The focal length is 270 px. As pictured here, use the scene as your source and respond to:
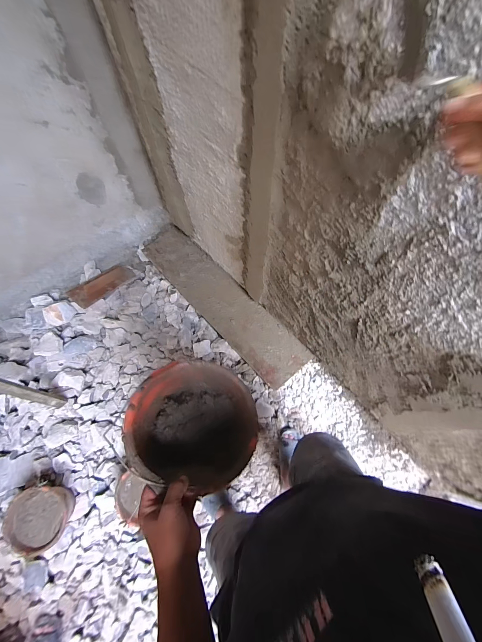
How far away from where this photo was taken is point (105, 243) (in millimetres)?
1861

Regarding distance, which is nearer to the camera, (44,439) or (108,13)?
(108,13)

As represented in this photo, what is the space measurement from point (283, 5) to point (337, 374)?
51.45 inches

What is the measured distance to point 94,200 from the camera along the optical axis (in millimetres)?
1556

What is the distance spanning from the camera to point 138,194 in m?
1.73

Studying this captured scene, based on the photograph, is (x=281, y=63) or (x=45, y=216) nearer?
(x=281, y=63)

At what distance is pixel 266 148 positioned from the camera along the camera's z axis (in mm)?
717

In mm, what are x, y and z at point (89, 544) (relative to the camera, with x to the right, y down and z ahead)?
(-711, 1047, 1286)

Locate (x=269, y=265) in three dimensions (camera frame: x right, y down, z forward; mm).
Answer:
(122, -236, 1172)

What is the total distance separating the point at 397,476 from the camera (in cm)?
134.4

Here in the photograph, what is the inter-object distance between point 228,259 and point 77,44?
105.0 centimetres

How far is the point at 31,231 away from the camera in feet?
5.03

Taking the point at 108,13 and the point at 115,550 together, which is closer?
the point at 108,13

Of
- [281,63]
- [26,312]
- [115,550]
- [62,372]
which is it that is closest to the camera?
[281,63]

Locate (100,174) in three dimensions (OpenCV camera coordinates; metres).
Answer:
(-0.749, -0.779, 1.460)

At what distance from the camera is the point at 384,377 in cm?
106.2

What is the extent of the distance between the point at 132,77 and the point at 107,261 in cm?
120.8

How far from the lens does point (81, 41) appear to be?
1035 millimetres

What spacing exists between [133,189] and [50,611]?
7.026 ft

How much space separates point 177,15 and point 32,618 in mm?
2309

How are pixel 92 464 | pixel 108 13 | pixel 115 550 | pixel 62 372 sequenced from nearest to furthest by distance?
pixel 108 13, pixel 115 550, pixel 92 464, pixel 62 372

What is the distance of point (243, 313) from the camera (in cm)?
164.0

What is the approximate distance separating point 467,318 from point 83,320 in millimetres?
1878
